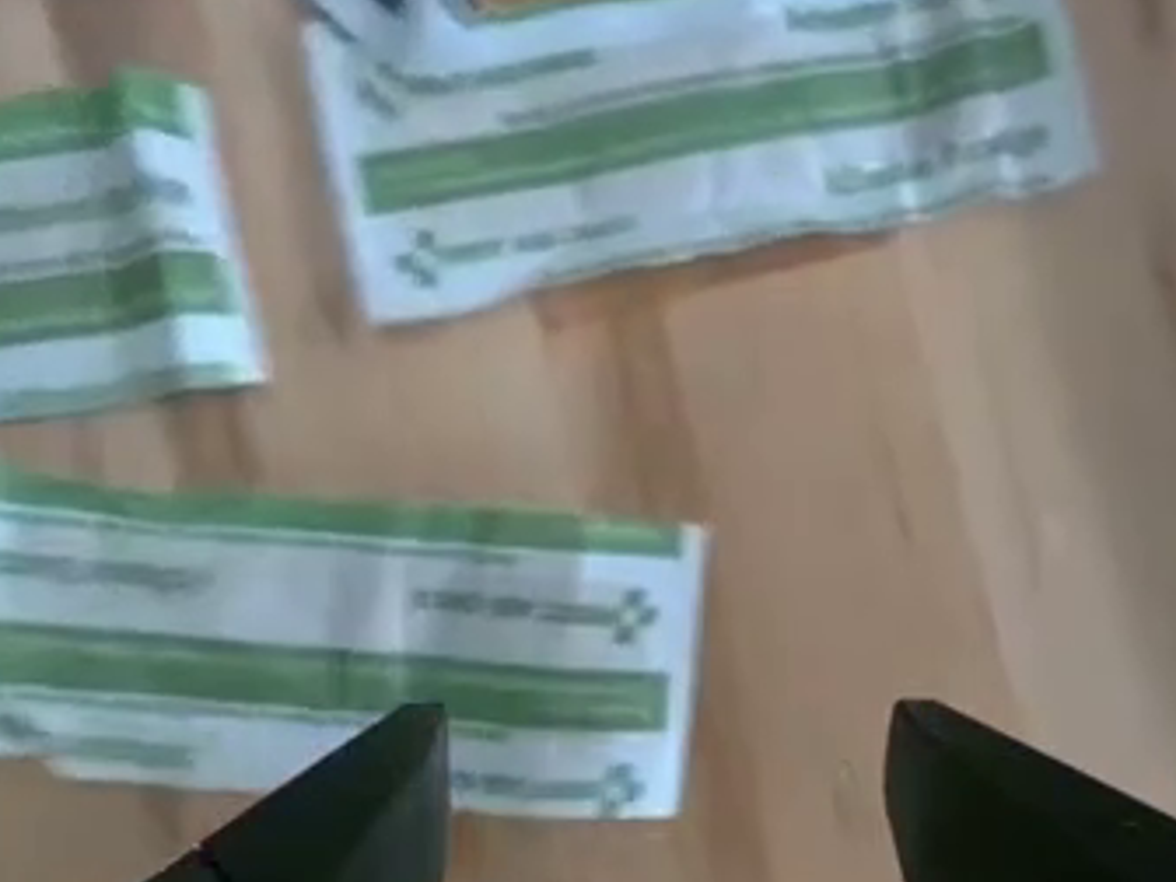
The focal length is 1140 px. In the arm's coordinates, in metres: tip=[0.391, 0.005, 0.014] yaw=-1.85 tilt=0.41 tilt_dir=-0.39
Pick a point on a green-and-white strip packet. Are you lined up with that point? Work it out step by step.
Green-and-white strip packet: at (155, 638)
Where the gripper would land: (660, 717)
Error right in the picture ≈ -0.057 m
Error up in the picture ≈ 0.010 m
Picture right, in the arm's axes = (cos(yaw), sin(yaw)) = (cos(-1.85), sin(-1.85)) = (-0.276, -0.961)
Picture up, in the arm's axes = (-sin(yaw), cos(yaw)) = (0.961, -0.276)
Move = error right × picture right + error up × picture up = -0.057 × (-0.276, -0.961) + 0.010 × (0.961, -0.276) = (0.025, 0.052) m
Goal = tip + move = (0.391, 0.005) + (0.025, 0.052) = (0.416, 0.057) m
Distance to move = √(0.025² + 0.052²) = 0.058 m
Lined up (within 0.02 m)? 0.058 ≥ 0.02, so no
